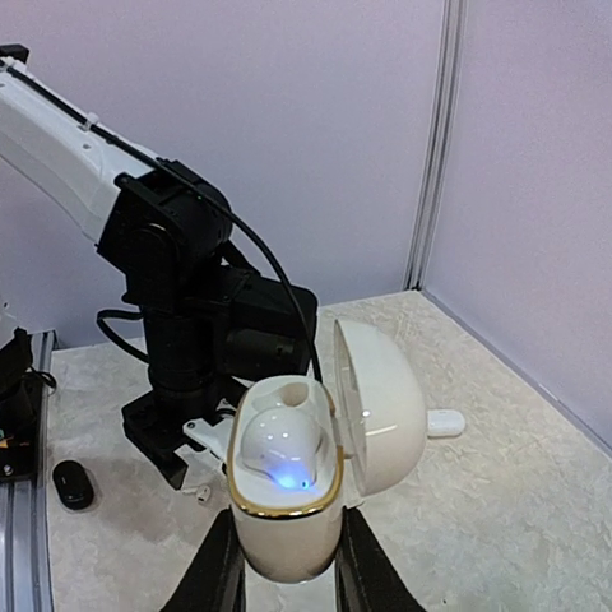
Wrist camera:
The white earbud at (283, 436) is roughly 0.6 inches across.
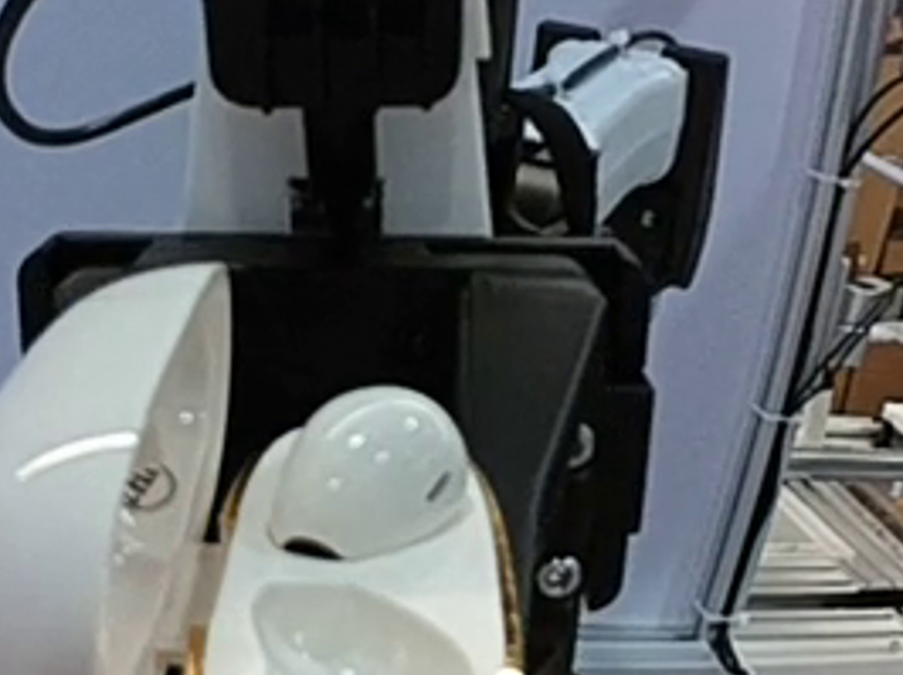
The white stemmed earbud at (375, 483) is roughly 0.6 inches across.
